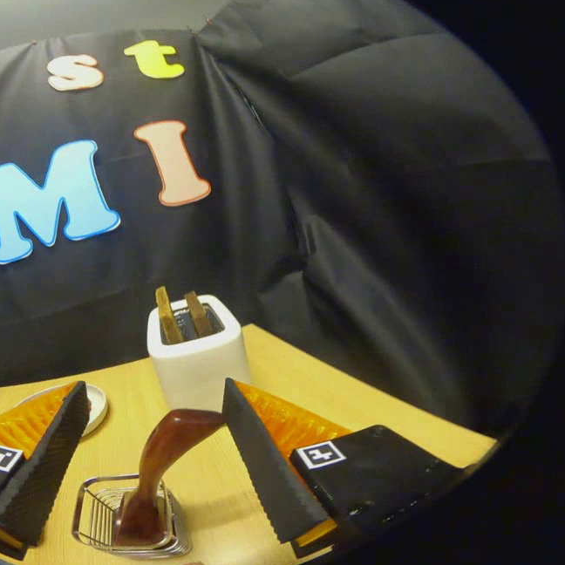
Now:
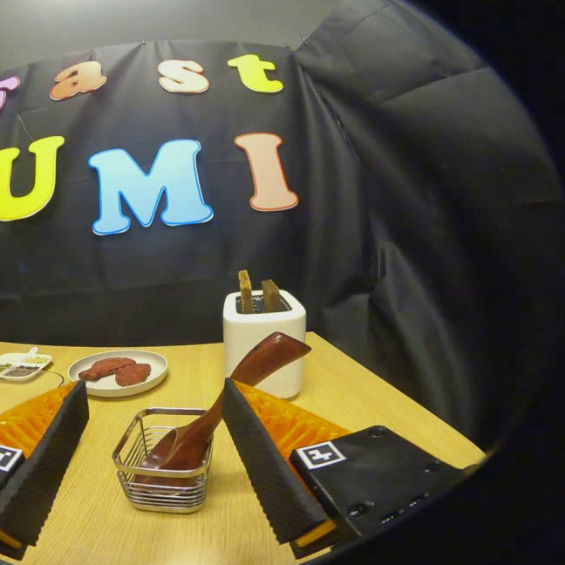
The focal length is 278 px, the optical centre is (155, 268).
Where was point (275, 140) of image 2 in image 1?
[178, 128]
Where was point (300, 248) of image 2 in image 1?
[221, 238]
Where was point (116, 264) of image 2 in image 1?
[27, 292]
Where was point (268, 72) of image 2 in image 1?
[167, 57]
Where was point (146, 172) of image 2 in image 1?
[40, 184]
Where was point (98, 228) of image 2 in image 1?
[0, 256]
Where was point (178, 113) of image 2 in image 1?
[70, 113]
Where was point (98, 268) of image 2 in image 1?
[9, 299]
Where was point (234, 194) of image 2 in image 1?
[140, 192]
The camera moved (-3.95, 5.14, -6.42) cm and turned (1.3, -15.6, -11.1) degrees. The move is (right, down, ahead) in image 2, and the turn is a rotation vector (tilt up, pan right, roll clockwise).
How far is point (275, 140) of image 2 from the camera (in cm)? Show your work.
Match in image 1: (178, 128)
Lens distortion: too large to triangulate
Estimated depth: about 77.6 cm
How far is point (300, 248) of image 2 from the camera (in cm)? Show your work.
Match in image 1: (221, 238)
Lens distortion: too large to triangulate
Estimated depth: about 77.1 cm
